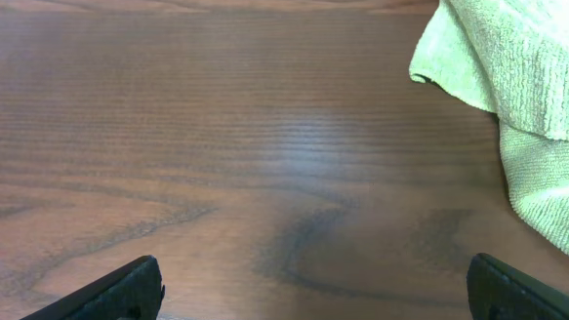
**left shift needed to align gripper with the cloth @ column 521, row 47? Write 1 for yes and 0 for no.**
0

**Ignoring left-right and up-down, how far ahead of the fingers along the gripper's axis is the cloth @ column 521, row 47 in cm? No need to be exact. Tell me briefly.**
About 12 centimetres along the axis.

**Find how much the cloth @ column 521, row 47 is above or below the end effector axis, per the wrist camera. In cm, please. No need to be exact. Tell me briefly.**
Move 6 centimetres up.

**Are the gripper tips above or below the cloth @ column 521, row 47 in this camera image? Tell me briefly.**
The gripper tips appear below the cloth @ column 521, row 47 in the camera image.

